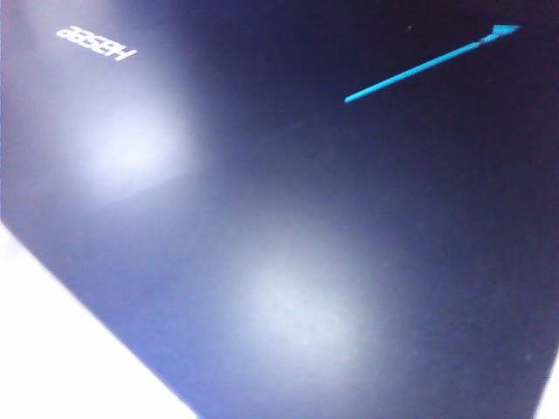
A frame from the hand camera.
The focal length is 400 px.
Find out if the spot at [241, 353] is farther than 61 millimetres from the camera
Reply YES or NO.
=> YES.
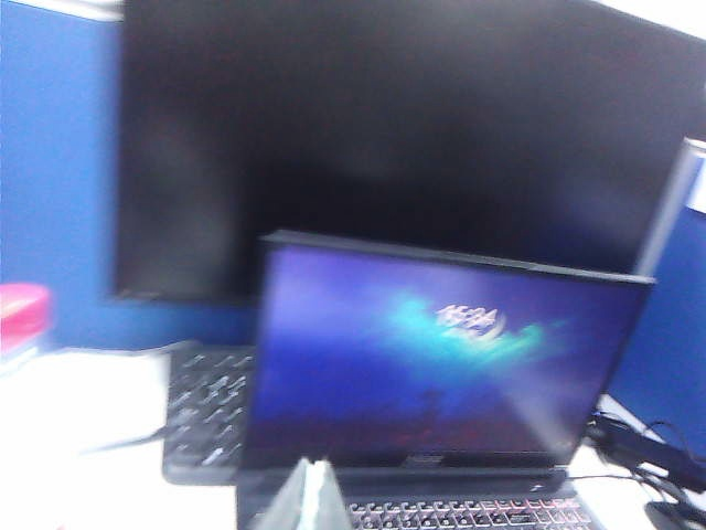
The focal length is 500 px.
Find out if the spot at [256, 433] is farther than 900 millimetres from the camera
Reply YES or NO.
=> NO.
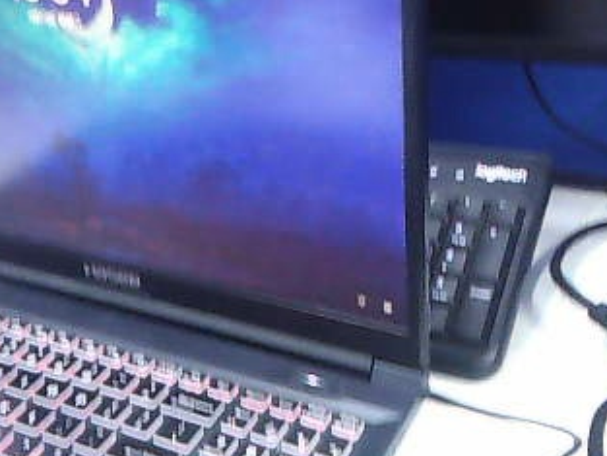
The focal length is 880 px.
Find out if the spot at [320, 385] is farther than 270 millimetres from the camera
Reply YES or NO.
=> YES.
